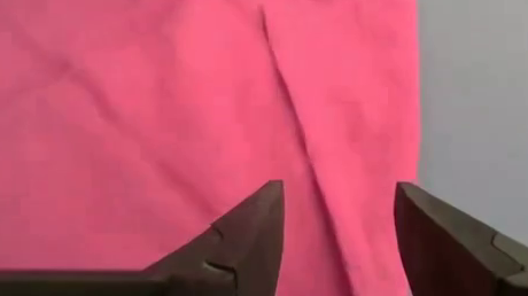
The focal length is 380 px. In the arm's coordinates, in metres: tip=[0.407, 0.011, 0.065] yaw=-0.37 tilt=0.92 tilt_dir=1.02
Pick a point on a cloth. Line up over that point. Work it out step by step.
Cloth: pixel (179, 60)
Spot straight below the gripper: (292, 250)
Gap right in the image ≈ -0.065 m
Gap up in the image ≈ 0.094 m
Image right, in the arm's axes = (cos(yaw), sin(yaw)) = (cos(-0.37), sin(-0.37)) = (0.932, -0.362)
Image up, in the arm's axes = (-sin(yaw), cos(yaw)) = (0.362, 0.932)
Move = gap right × image right + gap up × image up = -0.065 × (0.932, -0.362) + 0.094 × (0.362, 0.932) = (-0.027, 0.111) m
Target = tip + move = (0.407, 0.011) + (-0.027, 0.111) = (0.380, 0.122) m
Length of the move = √((-0.027)² + 0.111²) = 0.114 m
Lined up to begin with (within 0.02 m)? 0.114 ≥ 0.02, so no
